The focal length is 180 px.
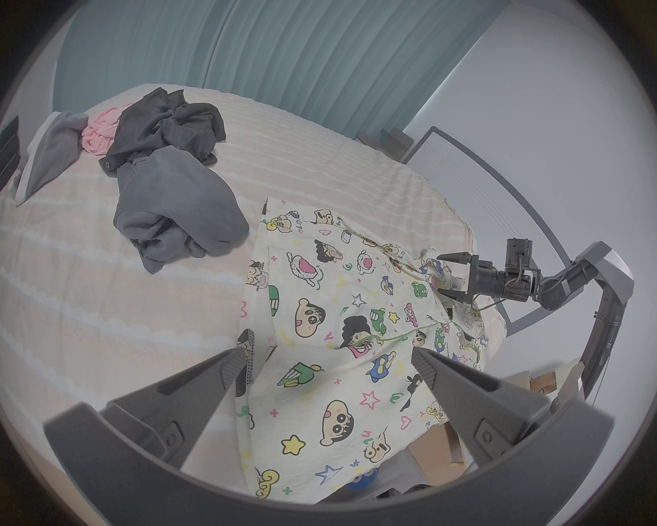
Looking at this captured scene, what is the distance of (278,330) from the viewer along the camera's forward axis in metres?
0.18

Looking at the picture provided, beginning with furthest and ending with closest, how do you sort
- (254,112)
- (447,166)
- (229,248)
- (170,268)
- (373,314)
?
(447,166)
(254,112)
(373,314)
(229,248)
(170,268)

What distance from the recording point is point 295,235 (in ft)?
0.90

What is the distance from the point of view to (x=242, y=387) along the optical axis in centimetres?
13.9

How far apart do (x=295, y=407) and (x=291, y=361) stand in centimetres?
4.8

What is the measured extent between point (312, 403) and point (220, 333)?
120 mm

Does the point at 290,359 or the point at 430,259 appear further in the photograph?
the point at 430,259

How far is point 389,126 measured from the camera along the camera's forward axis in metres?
1.39

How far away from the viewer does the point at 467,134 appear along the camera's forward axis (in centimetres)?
87.5

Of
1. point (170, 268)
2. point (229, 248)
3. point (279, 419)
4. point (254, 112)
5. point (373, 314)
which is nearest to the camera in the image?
point (279, 419)

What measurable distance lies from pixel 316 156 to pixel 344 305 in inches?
21.39

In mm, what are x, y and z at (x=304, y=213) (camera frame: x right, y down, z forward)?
(-43, -93, 318)

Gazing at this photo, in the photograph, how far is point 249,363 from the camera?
15.5 cm

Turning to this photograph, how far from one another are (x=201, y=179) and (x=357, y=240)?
0.939 feet

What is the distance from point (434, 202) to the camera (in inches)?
28.58

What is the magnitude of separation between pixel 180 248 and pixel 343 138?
116.9 centimetres

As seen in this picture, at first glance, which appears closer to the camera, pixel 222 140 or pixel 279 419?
pixel 279 419

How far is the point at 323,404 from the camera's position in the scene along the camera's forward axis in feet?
0.52

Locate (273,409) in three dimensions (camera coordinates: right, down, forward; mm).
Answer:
(-52, 141, 137)

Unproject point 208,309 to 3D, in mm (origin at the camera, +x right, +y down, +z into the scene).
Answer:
(-129, 50, 167)

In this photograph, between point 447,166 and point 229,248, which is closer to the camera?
point 229,248

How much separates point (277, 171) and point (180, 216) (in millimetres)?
302

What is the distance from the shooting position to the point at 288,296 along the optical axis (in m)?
0.21
